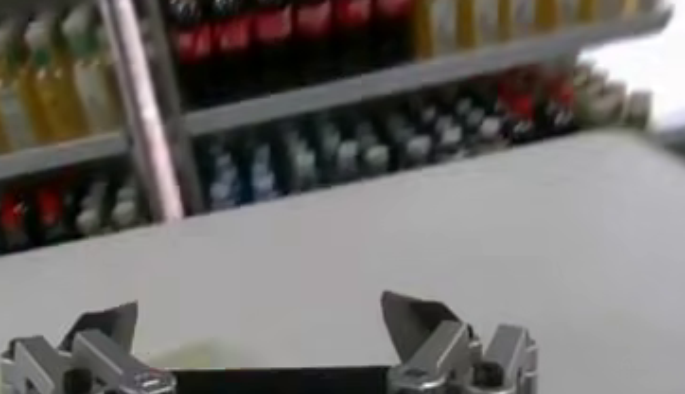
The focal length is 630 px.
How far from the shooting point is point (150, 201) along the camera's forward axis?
992mm

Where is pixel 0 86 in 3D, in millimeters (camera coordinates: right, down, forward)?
(-580, -188, 986)

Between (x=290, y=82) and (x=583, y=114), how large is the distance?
54.6 cm

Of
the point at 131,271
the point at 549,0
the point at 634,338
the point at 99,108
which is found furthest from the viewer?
the point at 549,0

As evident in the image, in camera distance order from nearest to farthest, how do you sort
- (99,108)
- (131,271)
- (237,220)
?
(131,271) < (237,220) < (99,108)

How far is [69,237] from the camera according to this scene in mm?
1104

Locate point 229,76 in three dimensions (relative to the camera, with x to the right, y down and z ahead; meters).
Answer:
(-0.200, -0.212, 1.086)

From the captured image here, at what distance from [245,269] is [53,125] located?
70.8 centimetres

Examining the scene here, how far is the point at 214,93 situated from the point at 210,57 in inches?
2.58

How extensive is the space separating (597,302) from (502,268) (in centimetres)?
6.6

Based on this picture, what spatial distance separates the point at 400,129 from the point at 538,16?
0.314m

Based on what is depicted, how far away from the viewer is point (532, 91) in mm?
1258

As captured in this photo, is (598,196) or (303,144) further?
(303,144)

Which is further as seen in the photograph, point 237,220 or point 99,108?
point 99,108

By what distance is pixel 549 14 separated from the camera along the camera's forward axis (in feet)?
3.790

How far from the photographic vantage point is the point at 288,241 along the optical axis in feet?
1.744

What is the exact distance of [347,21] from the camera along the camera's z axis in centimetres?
107.9

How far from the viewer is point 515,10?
113.6cm

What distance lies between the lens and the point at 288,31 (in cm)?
106.6

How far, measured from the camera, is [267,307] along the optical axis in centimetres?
45.6

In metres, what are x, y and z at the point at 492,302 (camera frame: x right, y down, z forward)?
(0.097, 0.069, 0.439)

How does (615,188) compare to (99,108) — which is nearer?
(615,188)

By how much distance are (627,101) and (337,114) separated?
21.56 inches
